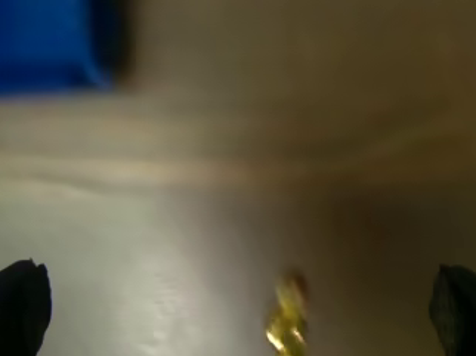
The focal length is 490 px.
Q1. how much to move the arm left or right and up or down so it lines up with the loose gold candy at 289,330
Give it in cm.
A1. Right by 2 cm; down by 16 cm.

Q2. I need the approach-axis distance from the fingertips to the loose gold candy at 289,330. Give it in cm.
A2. 11 cm.

